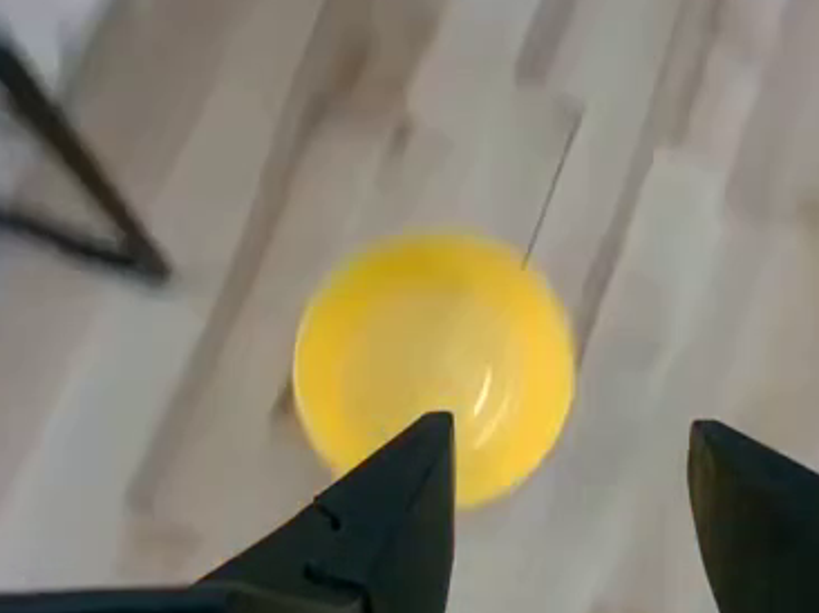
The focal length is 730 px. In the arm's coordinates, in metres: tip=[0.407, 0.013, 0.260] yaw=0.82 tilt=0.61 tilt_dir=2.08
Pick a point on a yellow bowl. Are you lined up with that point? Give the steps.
Yellow bowl: pixel (432, 334)
Spot straight below the gripper: (431, 479)
Offset right in the picture ≈ 0.000 m
Offset up in the picture ≈ 0.069 m
Picture right, in the arm's axes = (cos(yaw), sin(yaw)) = (cos(0.82), sin(0.82)) = (0.682, 0.731)
Picture up, in the arm's axes = (-sin(yaw), cos(yaw)) = (-0.731, 0.682)
Move = offset right × picture right + offset up × picture up = 0.000 × (0.682, 0.731) + 0.069 × (-0.731, 0.682) = (-0.050, 0.047) m
Target = tip + move = (0.407, 0.013) + (-0.050, 0.047) = (0.357, 0.060) m
Distance to move = √((-0.050)² + 0.047²) = 0.069 m
Lined up (within 0.02 m)? 0.069 ≥ 0.02, so no
